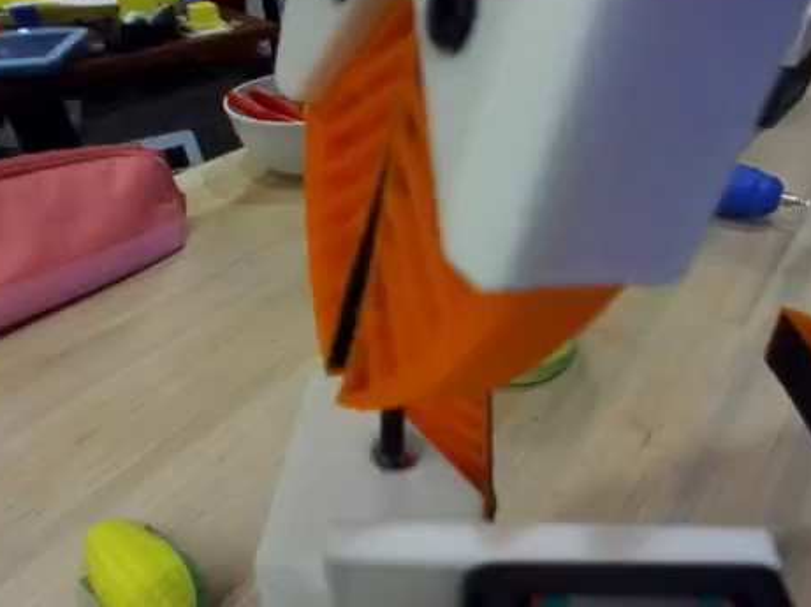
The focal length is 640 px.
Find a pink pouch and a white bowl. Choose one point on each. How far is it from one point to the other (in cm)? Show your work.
Pink pouch: pixel (46, 222), depth ≈ 46.4 cm
White bowl: pixel (273, 139), depth ≈ 59.0 cm
Difference across the image ≈ 15.4 cm
Depth difference = 59.0 - 46.4 = 12.6 cm
Total distance = √(difference across the image² + depth difference²) = √(15.4² + 12.6²) = 19.9 cm
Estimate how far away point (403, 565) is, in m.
0.095
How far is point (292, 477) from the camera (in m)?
0.127
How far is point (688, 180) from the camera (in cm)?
8.4
